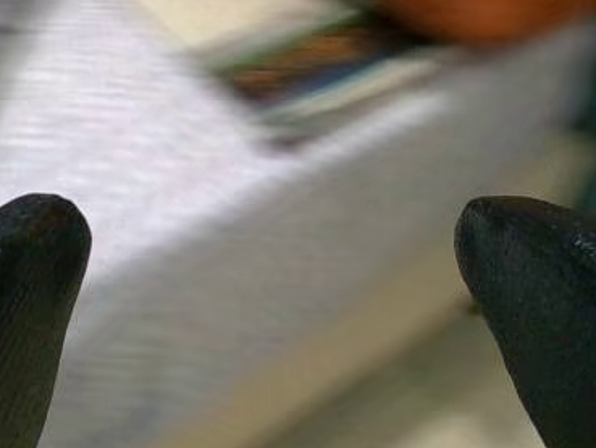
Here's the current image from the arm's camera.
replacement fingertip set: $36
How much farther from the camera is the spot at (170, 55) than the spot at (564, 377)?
The spot at (170, 55) is farther by 44.8 centimetres.
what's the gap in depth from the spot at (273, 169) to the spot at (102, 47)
Roughly 8.0 centimetres.
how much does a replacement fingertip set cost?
$36
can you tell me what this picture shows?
a blurry close-up between two dark gripper fingers, with a white and grey surface behind them and part of a rounded orange object at the top.
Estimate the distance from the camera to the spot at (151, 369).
About 46.2 centimetres from the camera.
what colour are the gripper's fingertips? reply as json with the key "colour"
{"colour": "black"}
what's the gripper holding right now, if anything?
nothing, it's open
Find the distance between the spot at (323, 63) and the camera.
The camera is 51.5 centimetres from the spot at (323, 63).
